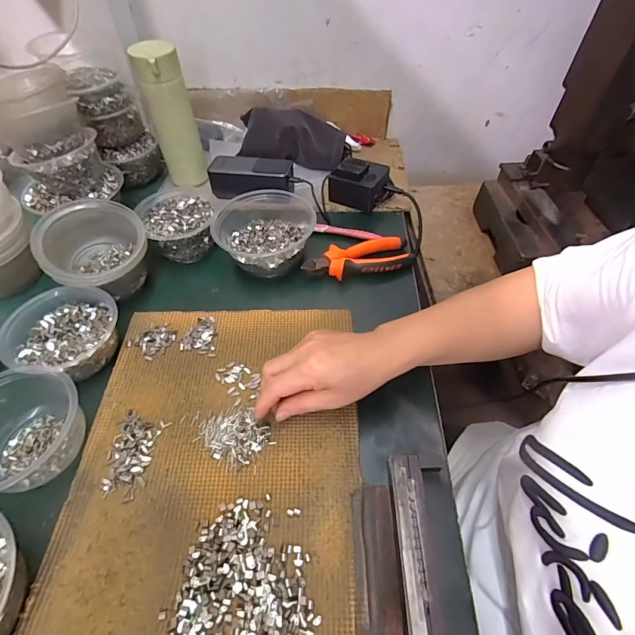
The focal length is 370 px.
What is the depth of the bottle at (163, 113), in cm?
56.6
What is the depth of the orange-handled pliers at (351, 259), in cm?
50.5
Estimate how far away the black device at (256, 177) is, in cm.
60.4
